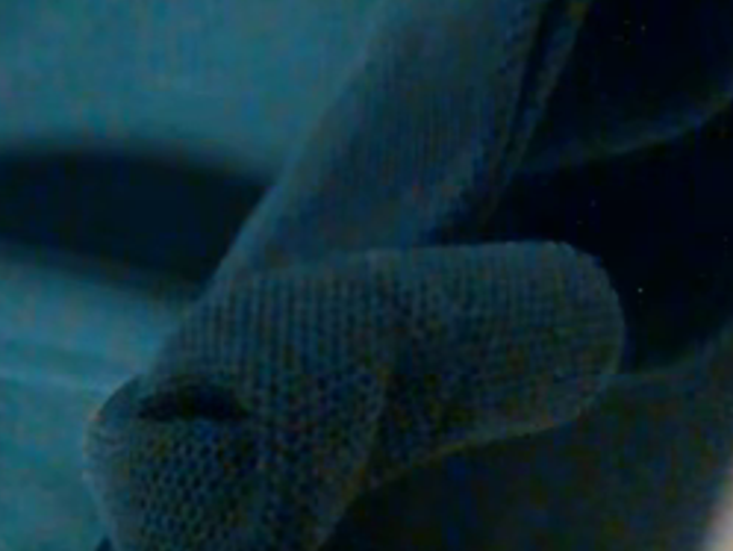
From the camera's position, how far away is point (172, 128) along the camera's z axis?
18.7 centimetres

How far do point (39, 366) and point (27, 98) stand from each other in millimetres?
56

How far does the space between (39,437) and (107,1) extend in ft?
0.311

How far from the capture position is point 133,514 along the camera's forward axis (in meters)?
0.074

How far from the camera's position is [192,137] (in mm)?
187

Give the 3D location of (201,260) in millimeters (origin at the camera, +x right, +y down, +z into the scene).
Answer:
(-34, -3, 191)

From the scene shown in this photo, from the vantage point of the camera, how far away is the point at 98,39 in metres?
0.185

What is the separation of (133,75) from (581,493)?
0.124 m

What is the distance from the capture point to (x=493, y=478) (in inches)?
8.09

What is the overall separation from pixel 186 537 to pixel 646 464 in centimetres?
14.7

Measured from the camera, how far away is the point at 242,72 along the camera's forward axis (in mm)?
183

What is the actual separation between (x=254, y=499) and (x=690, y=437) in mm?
145

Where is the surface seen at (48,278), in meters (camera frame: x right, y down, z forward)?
(-0.063, 0.001, 0.182)

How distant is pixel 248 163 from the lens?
18.7cm

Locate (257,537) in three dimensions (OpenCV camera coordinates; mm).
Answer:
(-8, 20, 72)

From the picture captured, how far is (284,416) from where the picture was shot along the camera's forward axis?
0.241ft

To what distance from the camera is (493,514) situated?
208 mm
